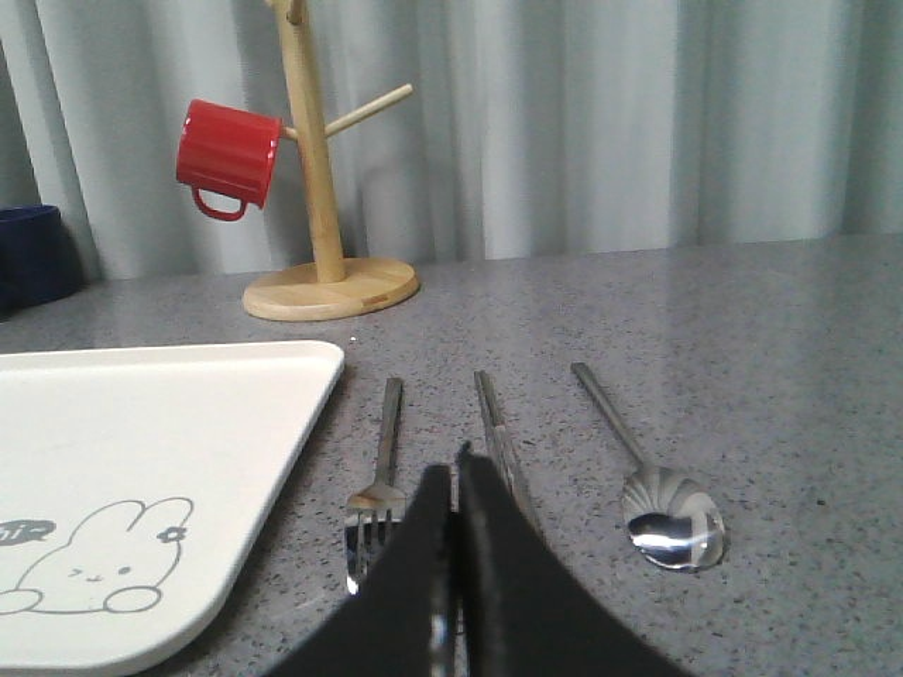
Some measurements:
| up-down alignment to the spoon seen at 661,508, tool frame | down 10 cm |
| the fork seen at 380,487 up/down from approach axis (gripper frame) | down 9 cm |
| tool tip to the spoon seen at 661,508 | 19 cm |
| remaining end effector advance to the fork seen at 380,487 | 15 cm |
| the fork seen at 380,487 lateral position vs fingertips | left 3 cm |
